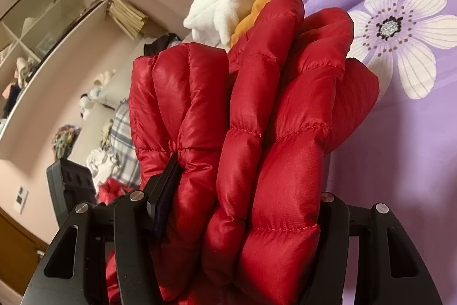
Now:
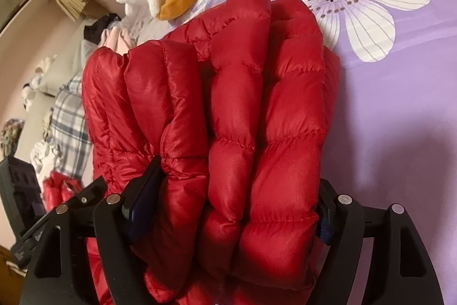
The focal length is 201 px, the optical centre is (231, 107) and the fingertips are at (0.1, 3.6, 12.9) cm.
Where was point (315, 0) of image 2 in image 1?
[372, 38]
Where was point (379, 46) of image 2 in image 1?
[423, 85]
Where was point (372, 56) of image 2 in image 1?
[417, 93]
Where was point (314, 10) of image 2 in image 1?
[372, 48]
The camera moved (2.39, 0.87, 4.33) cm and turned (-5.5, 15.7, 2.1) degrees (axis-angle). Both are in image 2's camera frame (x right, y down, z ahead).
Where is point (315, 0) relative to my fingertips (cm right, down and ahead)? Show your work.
Same point in image 1: (372, 38)
Lens distortion: too large to triangulate
Depth by eye ~ 21.4 cm
Right of the camera ~ 10.7 cm
Down from the camera ~ -13.7 cm
Offset = (right, down, depth) - fingertips = (10.7, -13.7, 21.4) - (0.1, 3.6, 12.9) = (10.6, -17.3, 8.5) cm
Would the fingertips close on that exact spot? no
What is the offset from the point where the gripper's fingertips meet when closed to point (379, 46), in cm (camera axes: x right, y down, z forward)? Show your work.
Same point in image 1: (423, 85)
Lens distortion: too large to triangulate
Depth by eye ~ 13.1 cm
Right of the camera ~ 12.6 cm
Down from the camera ~ -5.1 cm
Offset = (right, down, depth) - fingertips = (12.6, -5.1, 13.1) - (0.1, 3.6, 12.9) = (12.5, -8.7, 0.2) cm
Would the fingertips close on that exact spot? no
